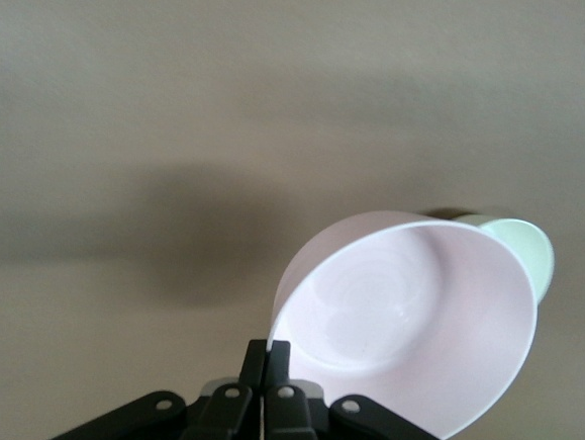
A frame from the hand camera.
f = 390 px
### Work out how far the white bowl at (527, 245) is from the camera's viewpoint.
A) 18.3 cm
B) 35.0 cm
B

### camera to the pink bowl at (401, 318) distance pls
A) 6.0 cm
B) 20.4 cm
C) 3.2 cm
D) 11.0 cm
B

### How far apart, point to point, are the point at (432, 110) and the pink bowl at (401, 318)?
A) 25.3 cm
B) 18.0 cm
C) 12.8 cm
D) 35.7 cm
B

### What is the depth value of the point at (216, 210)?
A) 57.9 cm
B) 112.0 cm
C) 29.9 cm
C

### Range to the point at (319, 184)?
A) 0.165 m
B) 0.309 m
B

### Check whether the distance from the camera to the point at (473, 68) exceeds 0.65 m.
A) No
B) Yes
A

